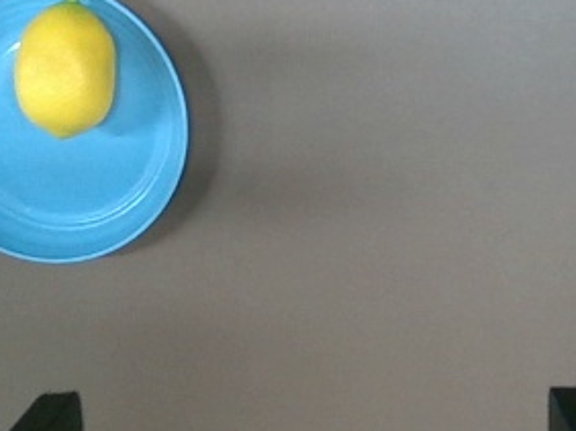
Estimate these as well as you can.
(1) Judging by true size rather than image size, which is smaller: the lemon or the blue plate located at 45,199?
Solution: lemon
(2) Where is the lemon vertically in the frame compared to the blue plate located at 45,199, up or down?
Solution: up
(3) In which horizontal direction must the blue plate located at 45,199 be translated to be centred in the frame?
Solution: right
